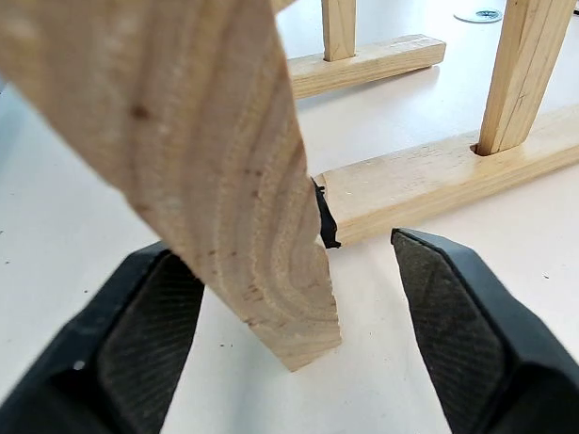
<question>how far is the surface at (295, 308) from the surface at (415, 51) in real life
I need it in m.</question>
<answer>They're about 0.267 m apart.</answer>
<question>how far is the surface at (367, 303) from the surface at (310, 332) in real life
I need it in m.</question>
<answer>They're about 0.039 m apart.</answer>
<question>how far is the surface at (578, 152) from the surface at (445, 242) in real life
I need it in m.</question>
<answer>They're about 0.160 m apart.</answer>
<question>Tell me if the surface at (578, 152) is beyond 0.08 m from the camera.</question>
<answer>yes</answer>
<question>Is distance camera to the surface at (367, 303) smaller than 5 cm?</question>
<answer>no</answer>
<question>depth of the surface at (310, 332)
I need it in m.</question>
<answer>The depth is 0.101 m.</answer>
